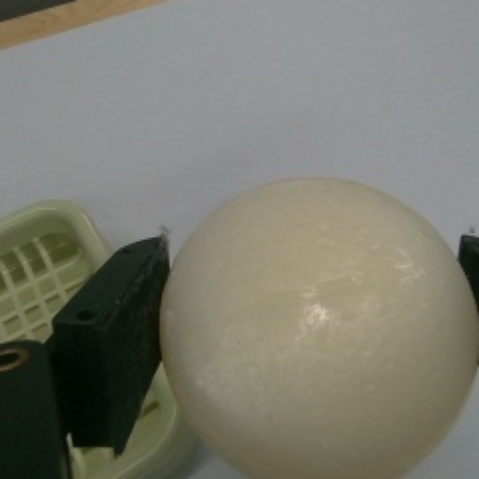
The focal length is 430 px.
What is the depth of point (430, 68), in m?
0.29
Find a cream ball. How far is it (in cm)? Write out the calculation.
Position in the image: (322, 324)
Endpoints: (162, 329), (478, 329)
Size in pixels = 478 - 162 = 316 px
Physical size ~ 5.9 cm
Depth = focal length * physical size / size in pixels = 430 * 5.9 / 316 = 8.0 cm
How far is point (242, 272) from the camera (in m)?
0.08
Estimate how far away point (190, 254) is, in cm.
8.8
